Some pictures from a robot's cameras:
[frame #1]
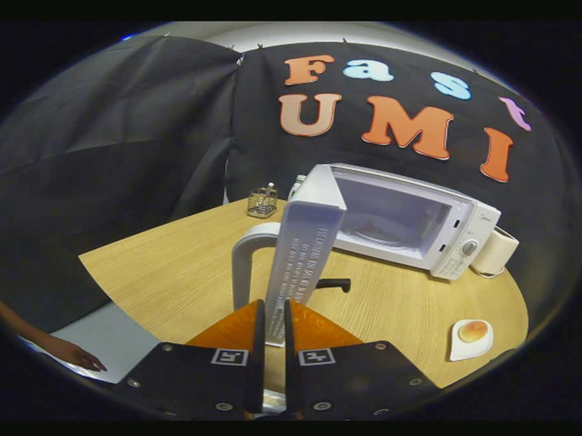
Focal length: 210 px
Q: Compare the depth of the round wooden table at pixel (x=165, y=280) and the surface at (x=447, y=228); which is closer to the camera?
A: The round wooden table at pixel (x=165, y=280).
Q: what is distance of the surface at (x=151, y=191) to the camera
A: 80.0 cm.
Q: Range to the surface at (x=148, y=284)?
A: 28.5 cm.
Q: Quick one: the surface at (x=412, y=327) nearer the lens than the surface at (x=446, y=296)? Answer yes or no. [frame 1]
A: Yes.
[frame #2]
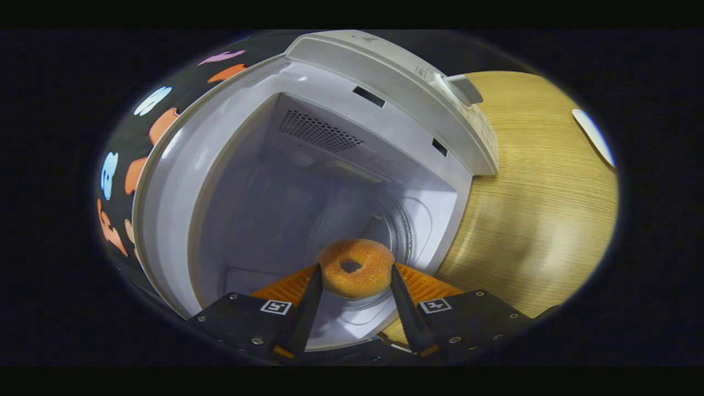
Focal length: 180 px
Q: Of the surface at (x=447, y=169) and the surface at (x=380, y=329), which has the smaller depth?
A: The surface at (x=447, y=169).
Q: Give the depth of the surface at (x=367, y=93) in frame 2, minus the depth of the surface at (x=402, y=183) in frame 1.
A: -30.5 cm.
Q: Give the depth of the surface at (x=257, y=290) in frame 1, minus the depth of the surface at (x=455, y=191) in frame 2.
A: 18.9 cm.
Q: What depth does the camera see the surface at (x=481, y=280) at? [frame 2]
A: 13.4 cm.
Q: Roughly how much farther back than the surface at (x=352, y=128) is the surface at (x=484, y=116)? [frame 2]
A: 2.2 cm.
